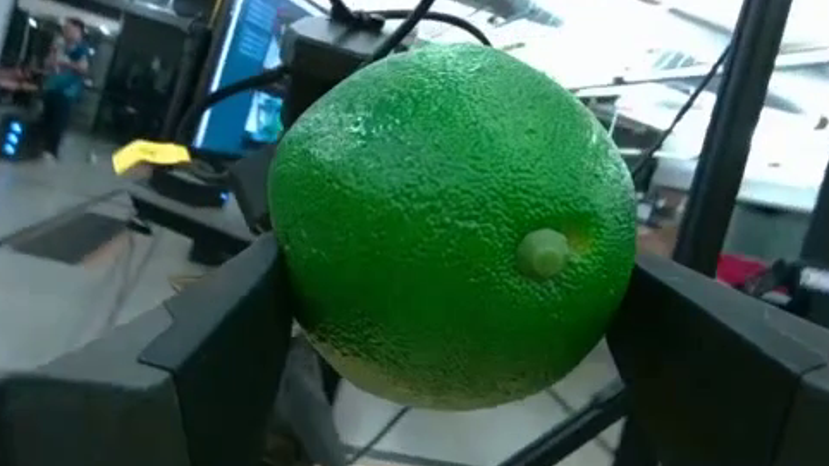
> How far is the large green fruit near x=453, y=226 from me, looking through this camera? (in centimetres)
7.9
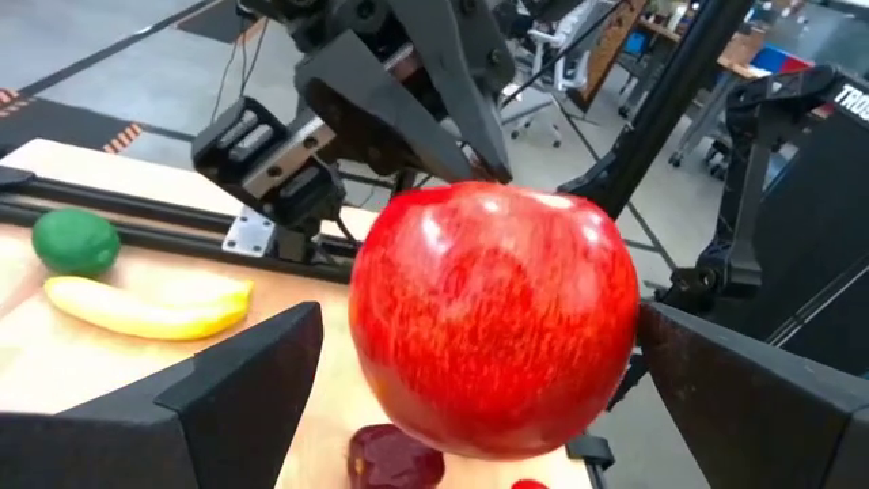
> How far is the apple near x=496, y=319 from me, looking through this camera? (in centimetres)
8.8
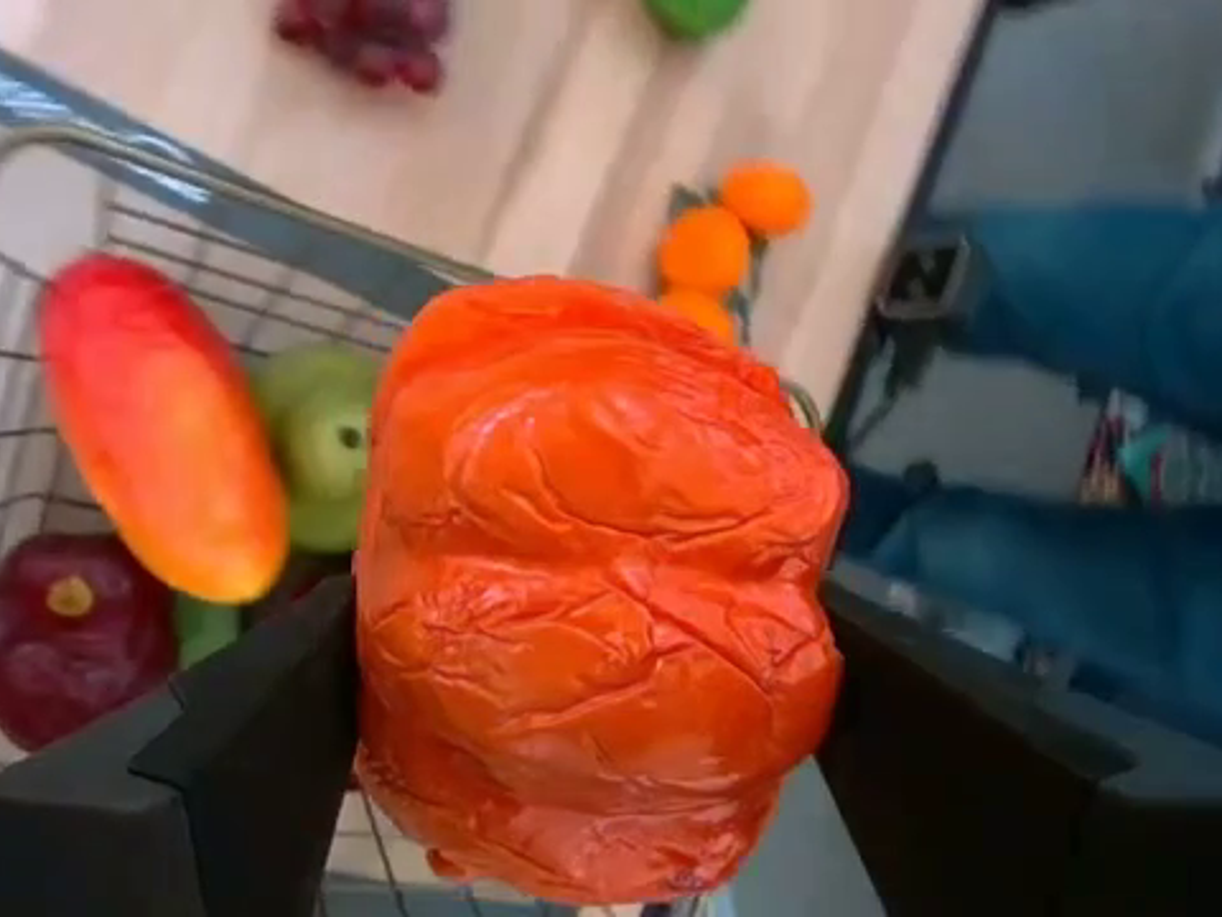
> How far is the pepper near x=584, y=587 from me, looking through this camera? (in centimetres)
8.2
